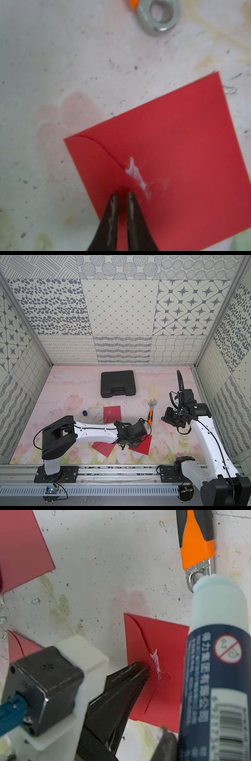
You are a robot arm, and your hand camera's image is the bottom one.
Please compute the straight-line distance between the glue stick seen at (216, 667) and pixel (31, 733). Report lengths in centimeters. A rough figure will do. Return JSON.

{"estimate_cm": 13}

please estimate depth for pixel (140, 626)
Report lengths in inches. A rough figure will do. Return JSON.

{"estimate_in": 12}

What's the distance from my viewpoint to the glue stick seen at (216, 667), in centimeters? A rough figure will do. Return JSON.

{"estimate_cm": 9}

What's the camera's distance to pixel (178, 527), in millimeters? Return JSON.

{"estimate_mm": 225}

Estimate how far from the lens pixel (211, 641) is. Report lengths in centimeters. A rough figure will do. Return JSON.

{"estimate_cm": 10}

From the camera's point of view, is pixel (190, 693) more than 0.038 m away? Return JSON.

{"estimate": true}

